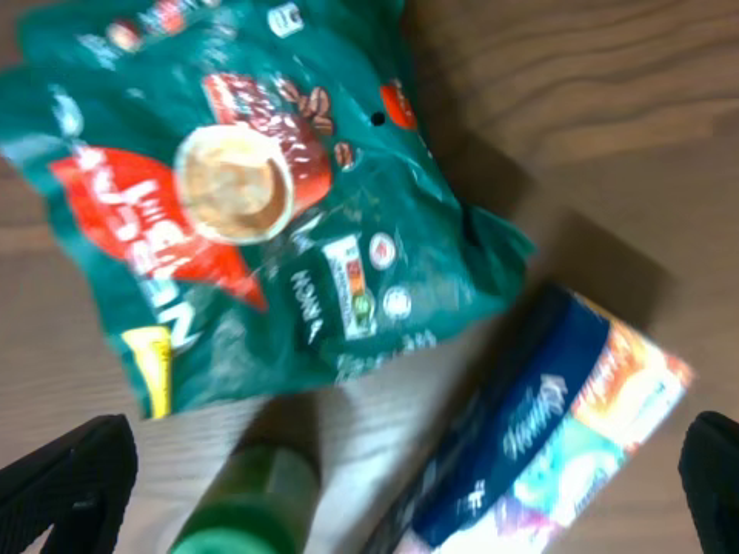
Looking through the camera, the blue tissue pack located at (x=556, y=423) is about twenty-four centimetres away.
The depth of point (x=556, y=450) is twenty-five centimetres.
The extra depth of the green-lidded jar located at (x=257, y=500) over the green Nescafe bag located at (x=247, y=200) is four centimetres.
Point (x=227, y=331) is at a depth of twenty-four centimetres.
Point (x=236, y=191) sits twenty-three centimetres from the camera.
